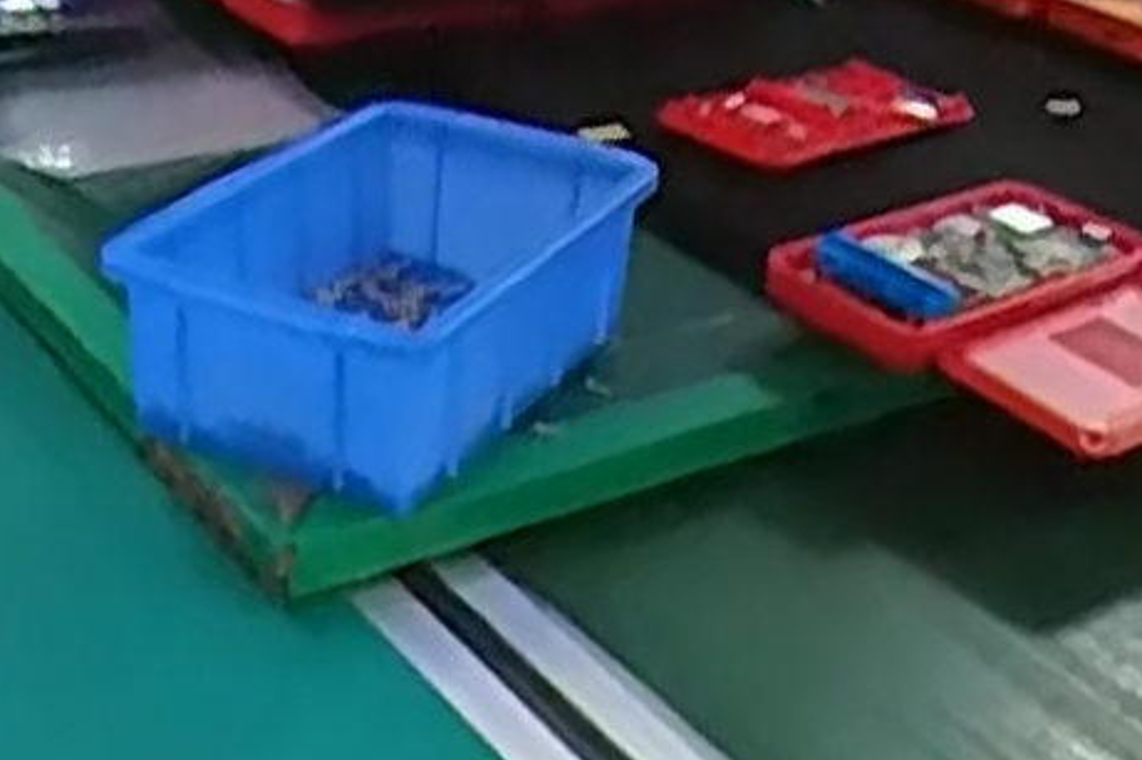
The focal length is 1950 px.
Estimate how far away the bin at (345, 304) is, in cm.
54.1
